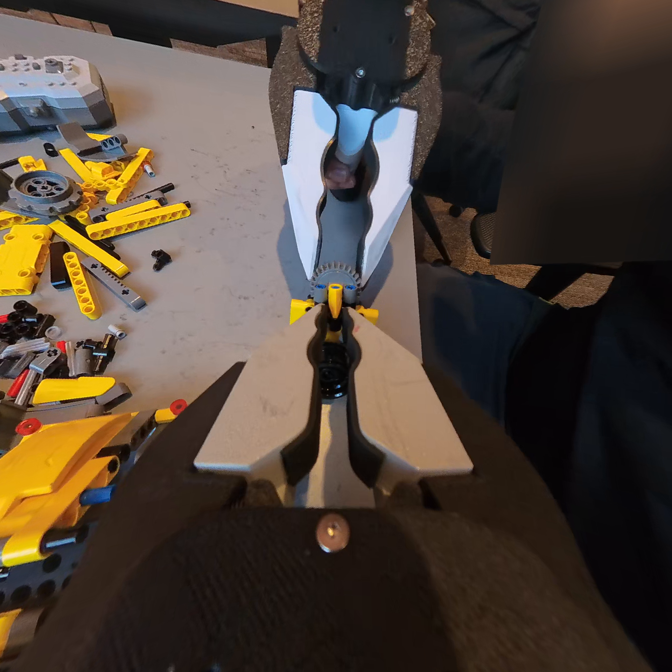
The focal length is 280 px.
The grey block near 47,94 appears at a camera distance of 23.3 cm.
The camera sees the grey wheel hub near 43,189 at a depth of 20.4 cm.
Looking through the camera, point 23,585 is about 10.6 cm away.
